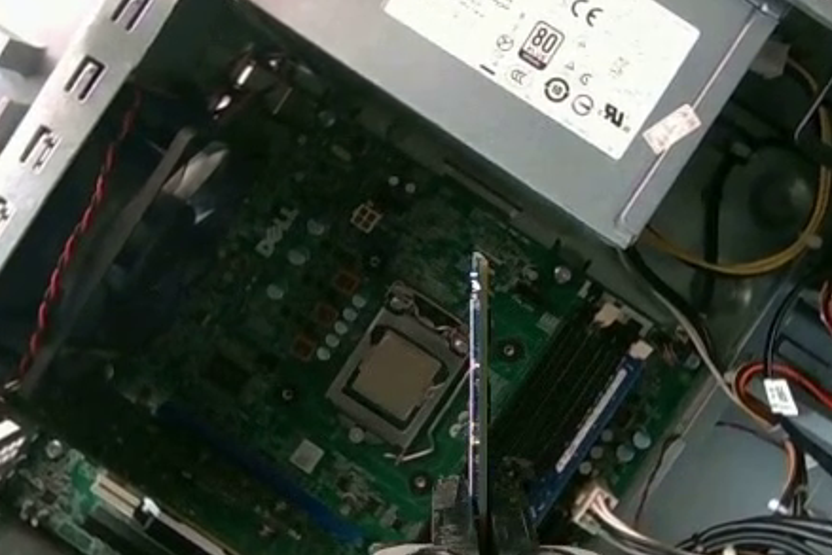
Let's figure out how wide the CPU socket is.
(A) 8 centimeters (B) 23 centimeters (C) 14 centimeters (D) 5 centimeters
D
